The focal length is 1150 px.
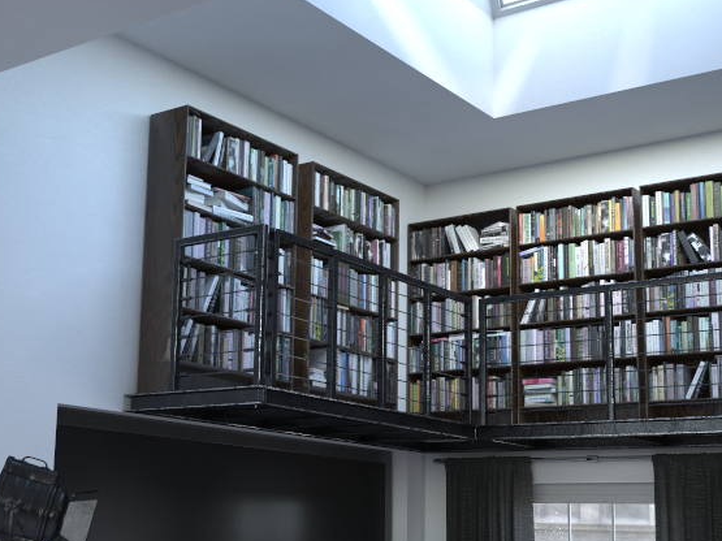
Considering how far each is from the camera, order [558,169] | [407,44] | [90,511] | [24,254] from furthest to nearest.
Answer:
[558,169]
[407,44]
[24,254]
[90,511]

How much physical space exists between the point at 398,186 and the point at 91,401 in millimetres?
3582

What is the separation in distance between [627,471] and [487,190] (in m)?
2.36

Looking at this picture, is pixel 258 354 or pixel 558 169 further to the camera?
pixel 558 169

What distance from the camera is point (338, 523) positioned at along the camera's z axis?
25.8ft

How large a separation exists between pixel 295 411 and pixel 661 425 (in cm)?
225

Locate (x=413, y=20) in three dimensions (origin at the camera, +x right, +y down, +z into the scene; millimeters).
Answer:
(303, -1486, 6958)

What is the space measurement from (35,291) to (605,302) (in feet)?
11.3

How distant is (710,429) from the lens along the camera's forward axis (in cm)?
665

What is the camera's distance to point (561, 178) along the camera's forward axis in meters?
8.53

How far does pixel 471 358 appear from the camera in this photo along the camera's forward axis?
752 centimetres

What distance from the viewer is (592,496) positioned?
8041mm

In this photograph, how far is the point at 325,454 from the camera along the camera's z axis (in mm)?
7837

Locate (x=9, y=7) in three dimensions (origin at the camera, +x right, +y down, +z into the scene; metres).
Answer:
(-1.40, -1.05, 4.54)

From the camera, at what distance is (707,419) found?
21.9 feet

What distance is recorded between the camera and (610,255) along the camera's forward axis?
7.92m

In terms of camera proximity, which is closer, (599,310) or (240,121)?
(240,121)

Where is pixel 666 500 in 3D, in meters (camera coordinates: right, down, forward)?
(1.96, 1.48, 7.54)

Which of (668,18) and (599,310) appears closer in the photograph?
(668,18)

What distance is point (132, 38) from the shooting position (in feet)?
21.3

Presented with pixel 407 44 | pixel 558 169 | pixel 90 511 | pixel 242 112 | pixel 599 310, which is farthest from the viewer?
pixel 558 169

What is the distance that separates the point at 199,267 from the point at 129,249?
42 centimetres

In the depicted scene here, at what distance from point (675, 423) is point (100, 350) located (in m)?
3.30
